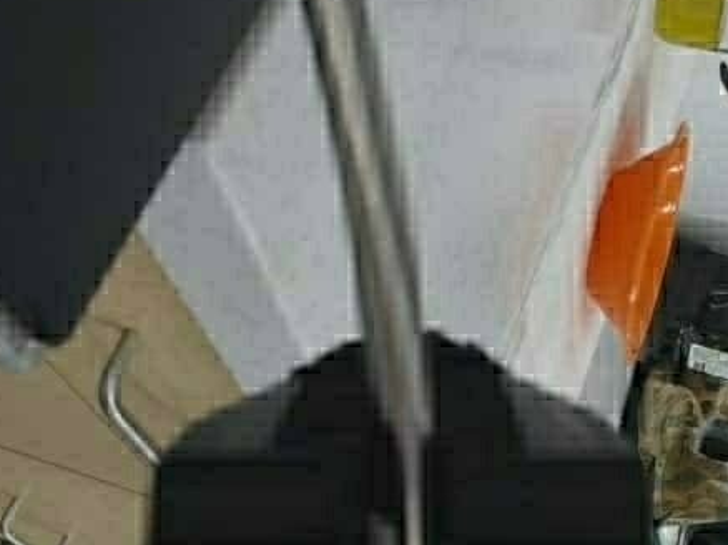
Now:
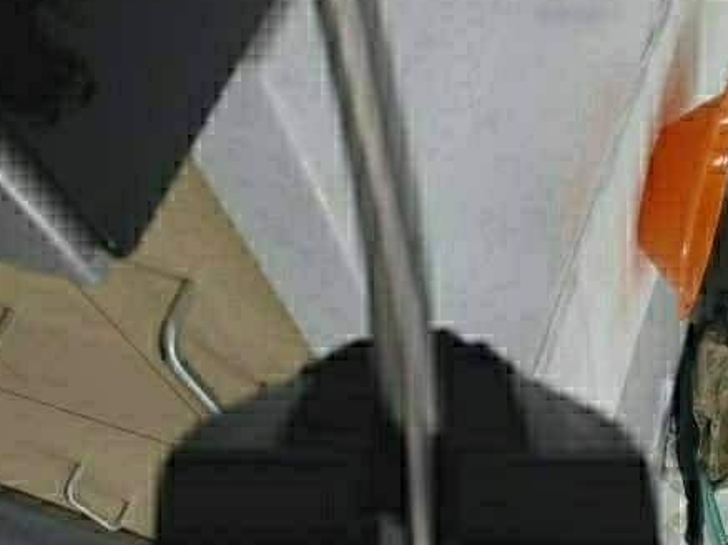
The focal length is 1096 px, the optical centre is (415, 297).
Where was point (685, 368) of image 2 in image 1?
[631, 407]
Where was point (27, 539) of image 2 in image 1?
out of view
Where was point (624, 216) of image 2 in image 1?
[572, 264]
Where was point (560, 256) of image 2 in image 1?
[509, 308]
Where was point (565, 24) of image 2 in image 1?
[518, 82]
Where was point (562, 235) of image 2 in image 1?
[511, 287]
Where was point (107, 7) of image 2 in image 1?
[46, 99]
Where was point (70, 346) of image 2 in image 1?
[9, 386]
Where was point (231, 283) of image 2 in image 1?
[175, 335]
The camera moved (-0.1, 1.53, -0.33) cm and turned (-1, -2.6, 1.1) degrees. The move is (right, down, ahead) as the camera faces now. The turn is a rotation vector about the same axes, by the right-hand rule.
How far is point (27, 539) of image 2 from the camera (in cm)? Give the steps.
Match in image 1: out of view, so can't triangulate
Estimated depth: about 145.8 cm
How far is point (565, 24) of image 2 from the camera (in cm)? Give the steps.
Match in image 1: (518, 82)
Lens distortion: small
Corrected for the turn = (518, 82) rotated by (1, 2.6, -1.1) degrees = (565, 58)
Disparity in y = 58 - 24 = 34 px
Pixels from centre = 58 - 297 = -239 px
Depth = (focal length * move down - pixels from centre * move ahead) / disparity = (1096 * 1.53 - (-239) * (-0.33)) / 34 = (1676.88 - 78.87) / 34 = 1598.01 / 34 = 47.0 cm
